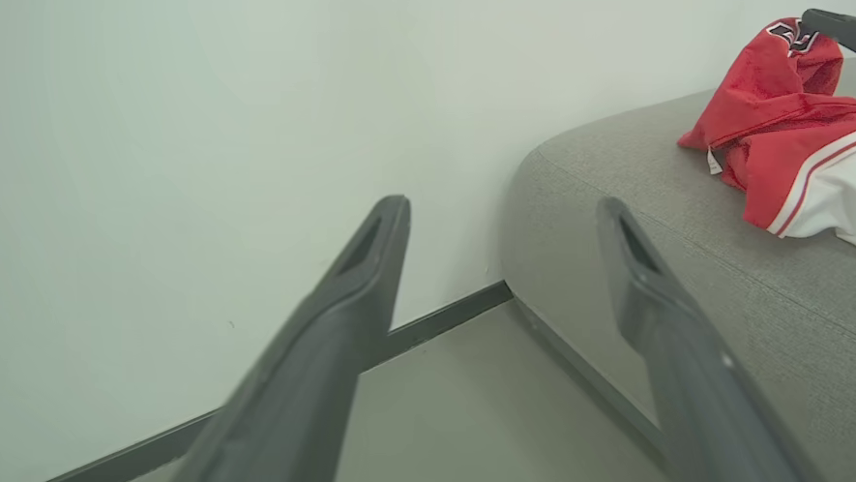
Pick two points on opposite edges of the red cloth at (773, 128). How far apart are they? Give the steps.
True size ≈ 17.4 cm
Opposite edges: (722, 179), (842, 62)
Apparent size = √((842 − 722)² + (179 − 62)²) = 168 px
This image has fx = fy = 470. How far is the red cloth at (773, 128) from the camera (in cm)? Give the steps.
Depth = focal length × true size ÷ apparent size = 470 × 17.4 ÷ 168 = 48.7 cm
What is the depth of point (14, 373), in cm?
45.0
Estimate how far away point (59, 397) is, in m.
0.485
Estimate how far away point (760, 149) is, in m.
0.434
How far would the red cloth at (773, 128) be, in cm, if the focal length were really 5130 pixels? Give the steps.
Depth = focal length × true size ÷ apparent size = 5130 × 17.4 ÷ 168 = 531.3 cm
